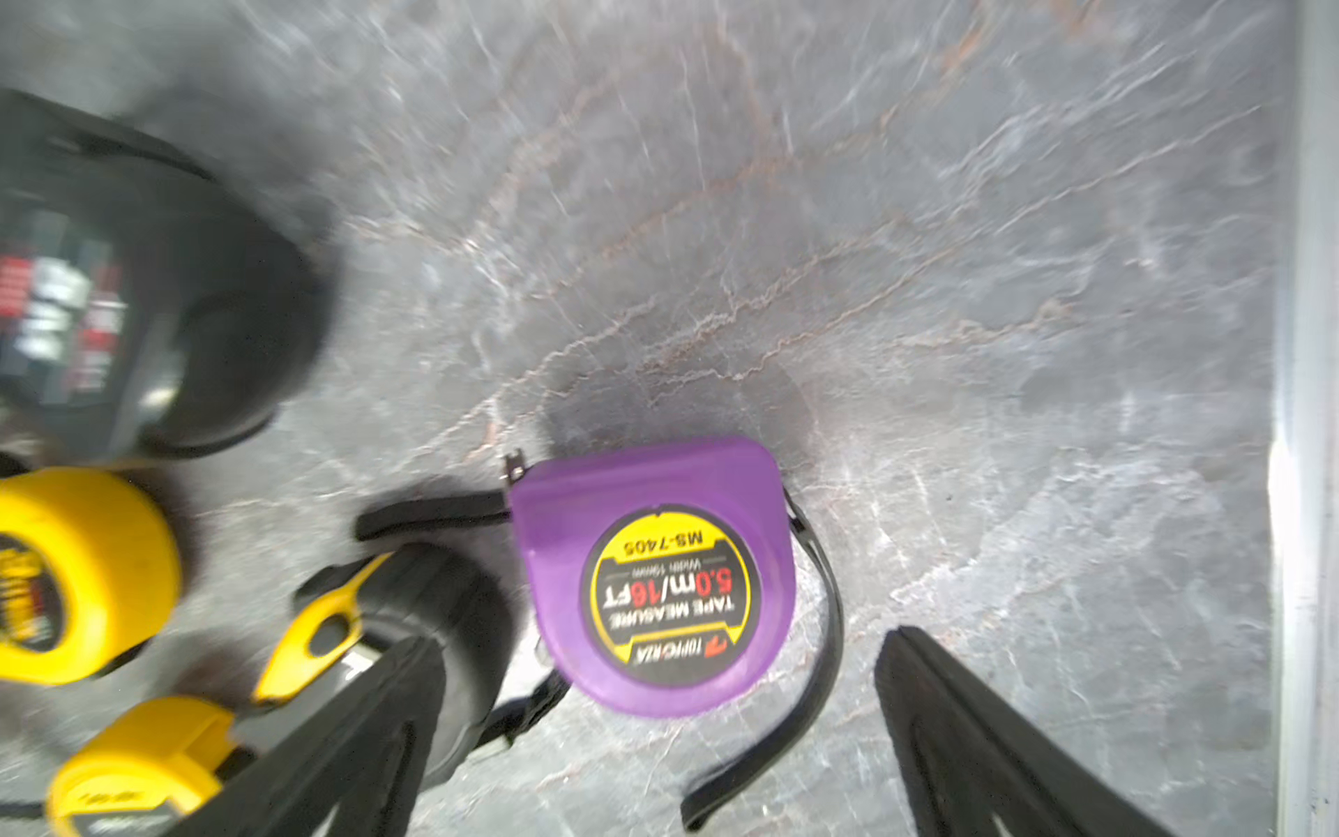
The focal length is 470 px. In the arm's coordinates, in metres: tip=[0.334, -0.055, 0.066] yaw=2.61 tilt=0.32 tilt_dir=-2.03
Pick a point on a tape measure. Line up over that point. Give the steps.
Tape measure: at (109, 524)
Where the gripper would land: (665, 605)
Gap right in the image ≈ -0.164 m
Gap up in the image ≈ 0.010 m
Image right, in the arm's axes = (cos(yaw), sin(yaw)) = (cos(2.61), sin(2.61)) = (-0.862, 0.507)
Image up, in the arm's axes = (-sin(yaw), cos(yaw)) = (-0.507, -0.862)
Move = gap right × image right + gap up × image up = -0.164 × (-0.862, 0.507) + 0.010 × (-0.507, -0.862) = (0.136, -0.092) m
Goal = tip + move = (0.334, -0.055) + (0.136, -0.092) = (0.470, -0.147) m
Length of the move = √(0.136² + (-0.092)²) = 0.164 m
Lined up before the move (within 0.02 m)? 0.164 ≥ 0.02, so no
